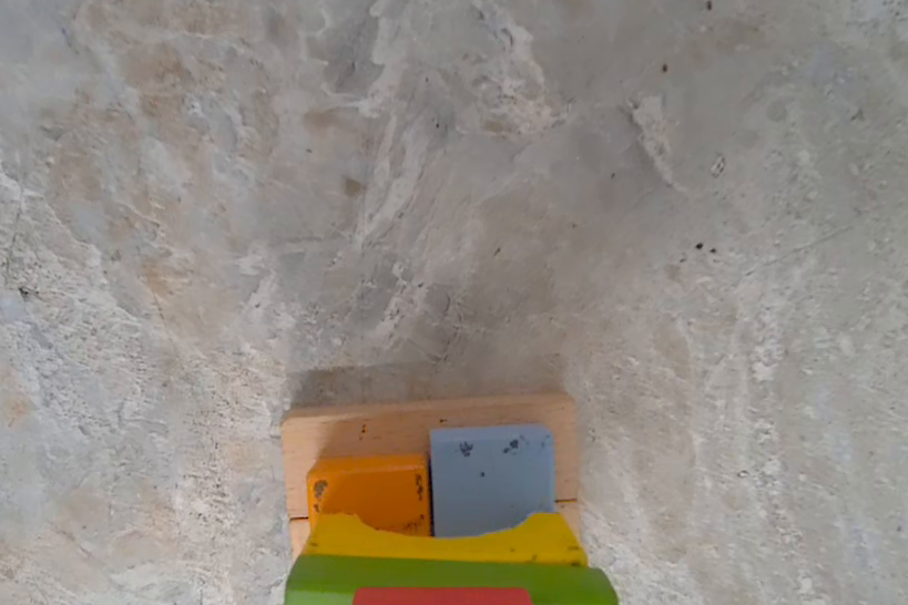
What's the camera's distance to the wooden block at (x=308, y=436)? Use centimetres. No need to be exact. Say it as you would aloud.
nineteen centimetres

